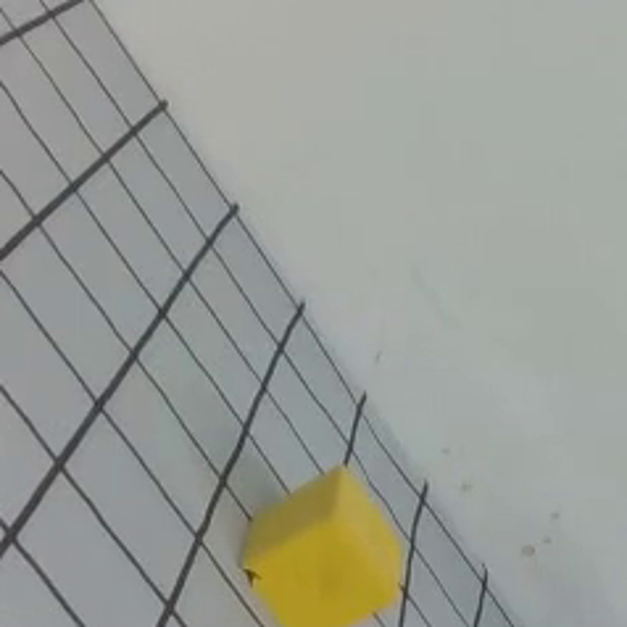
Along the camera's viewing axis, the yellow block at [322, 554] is 466 mm out.
